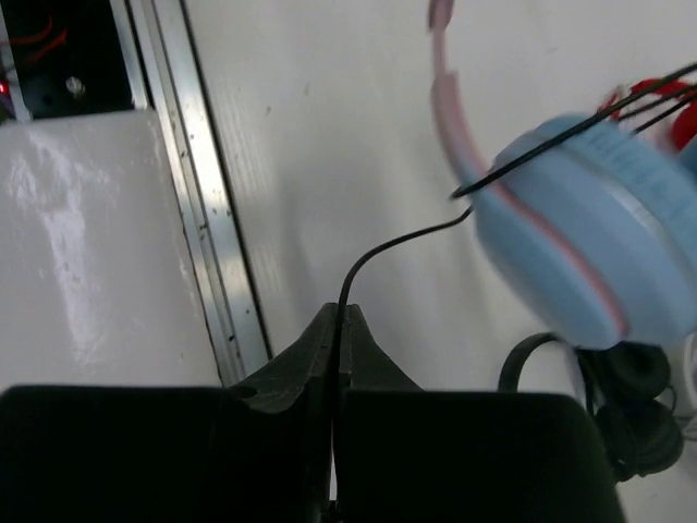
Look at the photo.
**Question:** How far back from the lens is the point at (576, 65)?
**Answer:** Seen from the camera, the point at (576, 65) lies at a depth of 48.4 cm.

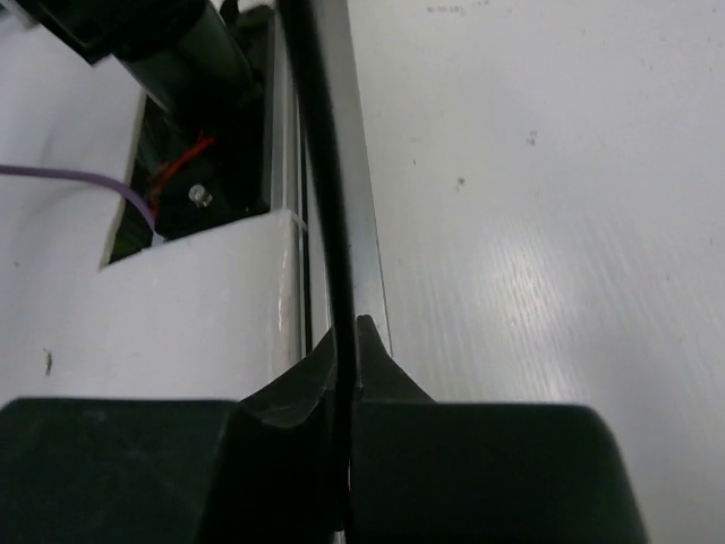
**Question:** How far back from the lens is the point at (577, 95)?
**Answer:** Seen from the camera, the point at (577, 95) lies at a depth of 21.8 cm.

